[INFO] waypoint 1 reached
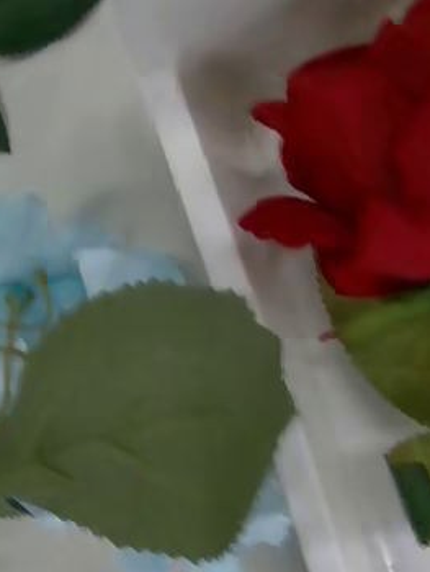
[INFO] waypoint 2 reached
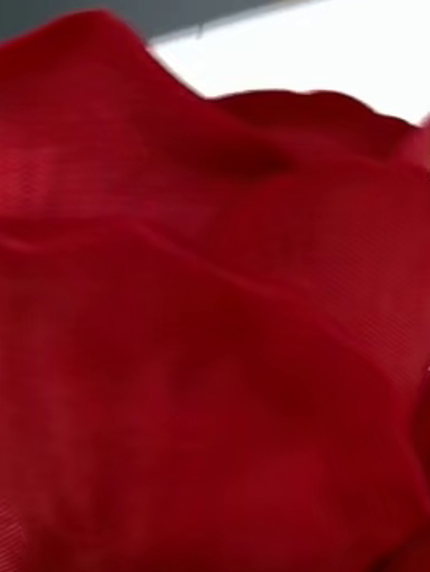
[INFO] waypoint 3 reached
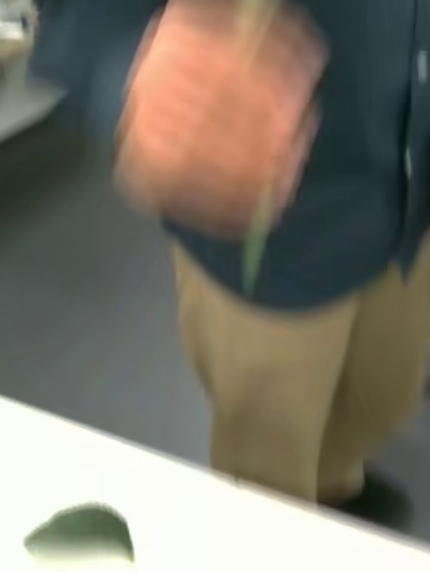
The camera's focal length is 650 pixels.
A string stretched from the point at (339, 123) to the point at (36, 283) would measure 176.6cm.
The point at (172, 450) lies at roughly 157.0cm from the camera.
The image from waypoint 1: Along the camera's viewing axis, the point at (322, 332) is 22.4cm out.
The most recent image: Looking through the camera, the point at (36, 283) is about 219.5cm away.
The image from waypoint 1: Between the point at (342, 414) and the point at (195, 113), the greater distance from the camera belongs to the point at (342, 414).
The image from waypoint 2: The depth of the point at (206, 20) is 146.7cm.
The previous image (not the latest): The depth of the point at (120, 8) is 161.2cm.
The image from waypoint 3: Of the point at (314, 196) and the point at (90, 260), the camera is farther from the point at (90, 260).
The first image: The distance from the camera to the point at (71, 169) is 25.2cm.
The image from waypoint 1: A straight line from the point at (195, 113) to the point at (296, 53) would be 3.6cm long.
